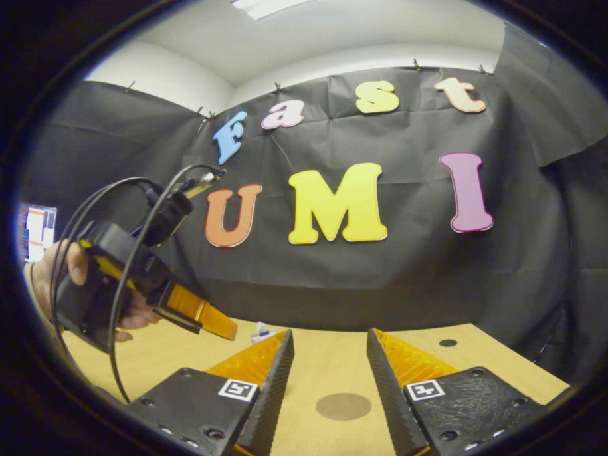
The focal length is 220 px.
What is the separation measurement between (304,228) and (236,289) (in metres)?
0.415

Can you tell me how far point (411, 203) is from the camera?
635mm

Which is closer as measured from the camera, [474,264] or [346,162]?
[474,264]

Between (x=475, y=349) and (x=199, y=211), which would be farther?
(x=199, y=211)

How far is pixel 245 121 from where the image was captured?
112.8cm

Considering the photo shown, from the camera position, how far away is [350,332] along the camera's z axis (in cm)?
62.7

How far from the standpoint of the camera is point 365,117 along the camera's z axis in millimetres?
811

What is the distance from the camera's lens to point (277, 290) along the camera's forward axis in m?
0.768

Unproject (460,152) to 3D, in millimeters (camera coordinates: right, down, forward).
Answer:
(530, -312, 547)

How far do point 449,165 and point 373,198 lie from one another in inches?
12.02

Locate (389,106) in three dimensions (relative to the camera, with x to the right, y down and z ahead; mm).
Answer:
(360, -640, 767)

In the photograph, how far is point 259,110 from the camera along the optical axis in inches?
43.67

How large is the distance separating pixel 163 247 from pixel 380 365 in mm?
1357

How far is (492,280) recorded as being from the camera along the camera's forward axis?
1.502ft

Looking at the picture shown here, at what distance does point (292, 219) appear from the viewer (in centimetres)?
82.8

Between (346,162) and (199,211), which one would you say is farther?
(199,211)

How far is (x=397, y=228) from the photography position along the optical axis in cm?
64.5

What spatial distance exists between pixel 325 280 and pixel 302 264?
0.109 meters

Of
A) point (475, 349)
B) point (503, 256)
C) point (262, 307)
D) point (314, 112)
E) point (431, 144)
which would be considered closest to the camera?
point (475, 349)

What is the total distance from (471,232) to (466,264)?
0.385ft

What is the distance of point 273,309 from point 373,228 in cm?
50.9

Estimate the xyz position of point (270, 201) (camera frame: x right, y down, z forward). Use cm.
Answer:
(-14.3, -12.6, 89.2)

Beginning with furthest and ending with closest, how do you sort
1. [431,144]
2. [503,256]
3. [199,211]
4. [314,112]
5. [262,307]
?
1. [199,211]
2. [314,112]
3. [262,307]
4. [431,144]
5. [503,256]
